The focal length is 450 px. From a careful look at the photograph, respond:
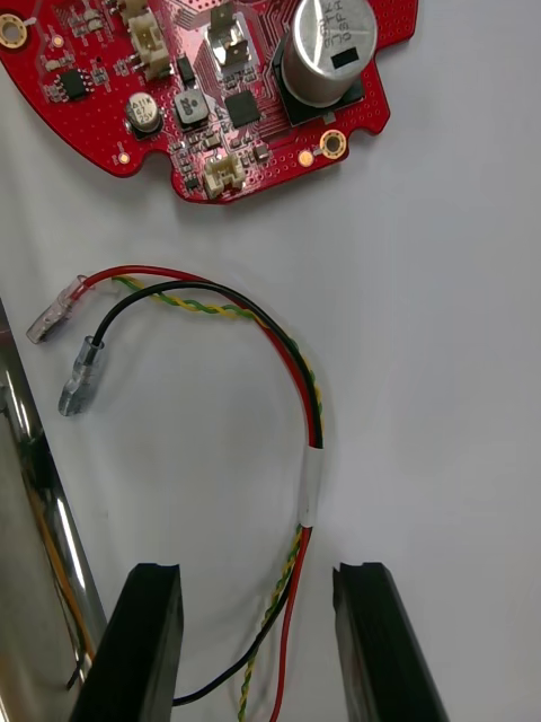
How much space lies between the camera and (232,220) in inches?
4.31

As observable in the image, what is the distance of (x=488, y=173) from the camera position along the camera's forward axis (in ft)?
0.346

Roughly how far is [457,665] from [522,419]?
3.35 inches

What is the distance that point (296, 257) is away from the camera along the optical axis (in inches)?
4.39

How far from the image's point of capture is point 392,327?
4.54 inches

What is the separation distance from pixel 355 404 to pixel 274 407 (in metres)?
0.022

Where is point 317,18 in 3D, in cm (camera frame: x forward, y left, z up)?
(8.0, -1.0, 6.2)

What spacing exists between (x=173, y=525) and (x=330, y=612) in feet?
0.186

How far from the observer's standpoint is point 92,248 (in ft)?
0.367

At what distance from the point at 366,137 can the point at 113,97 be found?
0.188ft

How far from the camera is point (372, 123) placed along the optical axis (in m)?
0.100

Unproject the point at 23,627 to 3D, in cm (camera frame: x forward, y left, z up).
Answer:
(11.9, 6.5, -7.3)

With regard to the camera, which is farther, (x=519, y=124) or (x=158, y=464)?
(x=158, y=464)

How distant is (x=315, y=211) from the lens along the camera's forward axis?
0.356 feet

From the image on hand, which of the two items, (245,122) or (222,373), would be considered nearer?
(245,122)

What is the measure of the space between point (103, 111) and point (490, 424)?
0.402 ft

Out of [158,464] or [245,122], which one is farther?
[158,464]

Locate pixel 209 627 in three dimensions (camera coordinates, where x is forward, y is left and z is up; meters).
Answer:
(0.140, 0.016, -0.085)

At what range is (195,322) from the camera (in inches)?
4.58

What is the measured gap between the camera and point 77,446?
0.413ft
